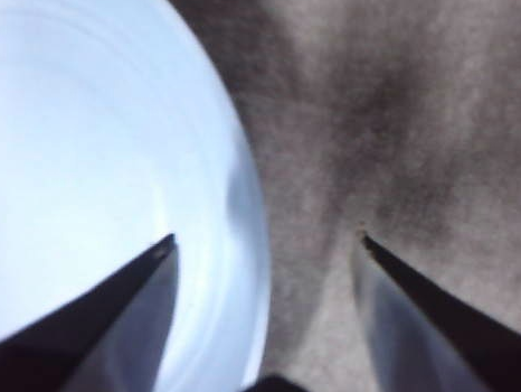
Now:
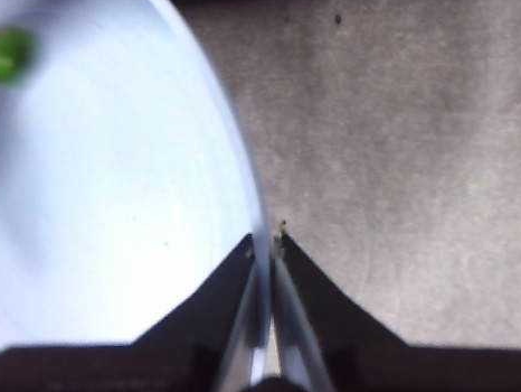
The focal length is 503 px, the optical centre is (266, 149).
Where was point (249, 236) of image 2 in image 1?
on the gripper
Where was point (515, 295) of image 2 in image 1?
[341, 339]
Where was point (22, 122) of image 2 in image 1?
out of view
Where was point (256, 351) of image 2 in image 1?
moved
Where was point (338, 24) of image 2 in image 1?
out of view
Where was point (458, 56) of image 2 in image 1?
[318, 27]
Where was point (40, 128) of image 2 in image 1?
out of view
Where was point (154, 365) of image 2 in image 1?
on the gripper
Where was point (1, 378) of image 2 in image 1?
on the gripper
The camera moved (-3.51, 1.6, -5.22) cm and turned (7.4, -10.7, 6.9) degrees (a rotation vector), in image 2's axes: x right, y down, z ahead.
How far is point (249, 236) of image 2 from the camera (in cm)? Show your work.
In image 1: it moves with the camera, so can't triangulate
Depth ≈ 12.6 cm
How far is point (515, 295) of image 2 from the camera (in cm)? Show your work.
In image 1: (341, 339)
Lens distortion: small
Without the rotation = (341, 339) rotated by (-7.4, 10.7, -6.9) degrees = (479, 412)
Shift in y = 412 − 295 = 117 px
Pixels from centre = 412 − 149 = 263 px
Depth = (focal length × move down − pixels from centre × move ahead) ÷ shift = (503 × 1.6 − 263 × (-5.22)) ÷ 117 = (804.8 − (-1372.86)) ÷ 117 = 2177.66 ÷ 117 = 18.6 cm
